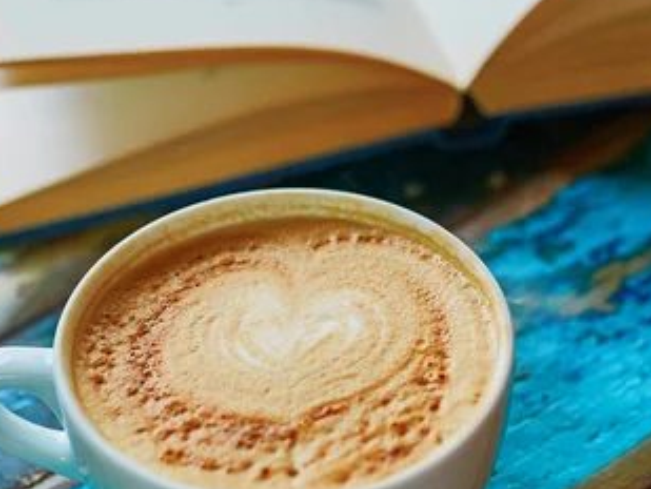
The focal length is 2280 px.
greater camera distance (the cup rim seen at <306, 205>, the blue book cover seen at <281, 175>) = the blue book cover
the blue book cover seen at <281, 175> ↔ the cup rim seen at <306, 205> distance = 9.4cm
